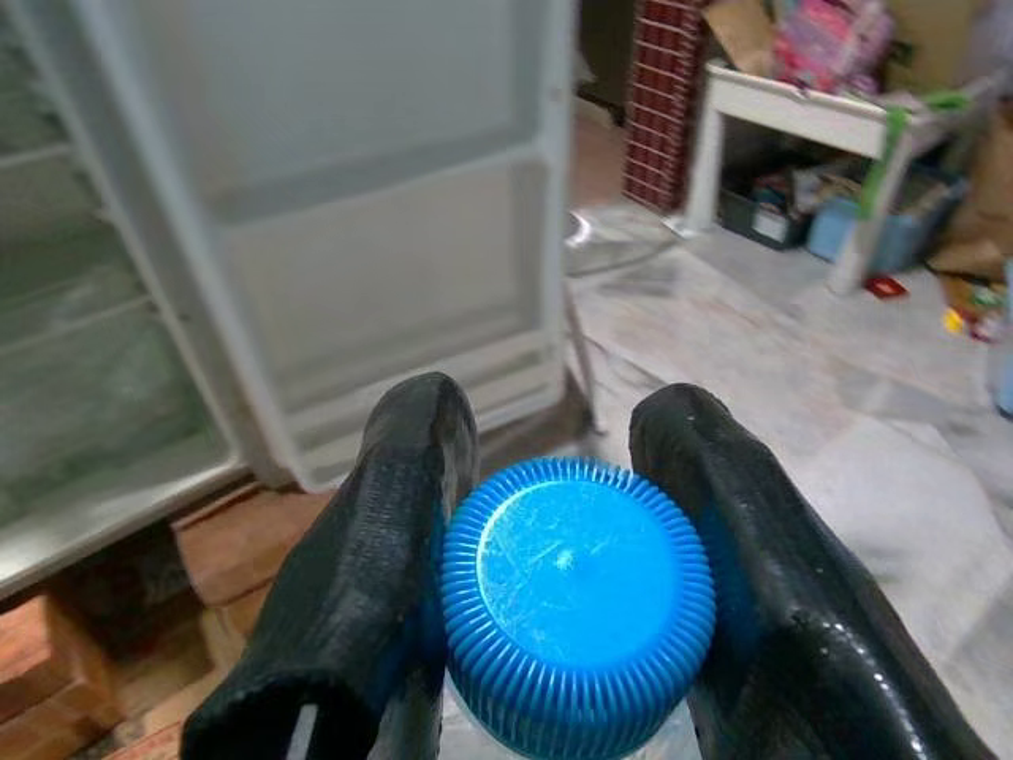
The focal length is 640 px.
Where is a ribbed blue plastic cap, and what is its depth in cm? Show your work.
Position in the image: (578, 589)
Edges: (443, 609), (714, 609)
Apparent span = 714 - 443 = 271 px
True span ≈ 2.8 cm
Depth = focal length * true span / apparent span = 640 * 2.8 / 271 = 6.6 cm
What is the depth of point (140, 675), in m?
0.890
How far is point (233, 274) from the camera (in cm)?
57.1
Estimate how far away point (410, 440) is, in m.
0.075
